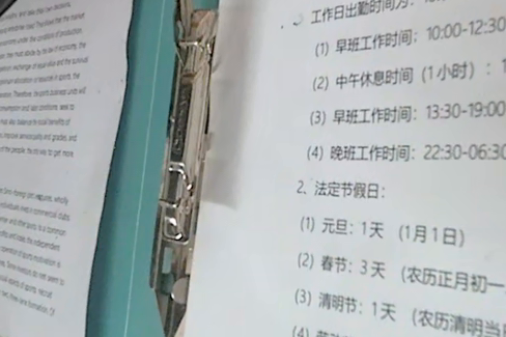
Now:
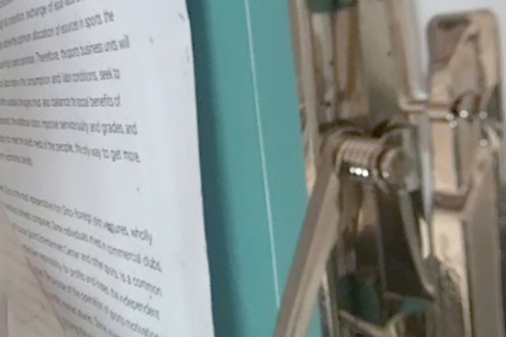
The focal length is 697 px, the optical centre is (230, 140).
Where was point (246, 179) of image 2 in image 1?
[134, 162]
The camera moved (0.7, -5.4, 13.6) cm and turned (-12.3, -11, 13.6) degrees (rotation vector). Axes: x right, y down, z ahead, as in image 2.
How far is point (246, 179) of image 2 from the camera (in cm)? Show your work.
Match in image 1: (134, 162)
Lens distortion: small
Without the rotation = (134, 162) rotated by (12.3, 11, -13.6) degrees = (257, 19)
Shift in y = 19 − 179 = -160 px
Pixels from centre = 19 − 140 = -121 px
Depth = (focal length × move down − pixels from centre × move ahead) / shift = (697 × (-5.4) − (-121) × 13.6) / (-160) = (-3763.8 − (-1645.6)) / (-160) = -2118.2 / (-160) = 13.2 cm
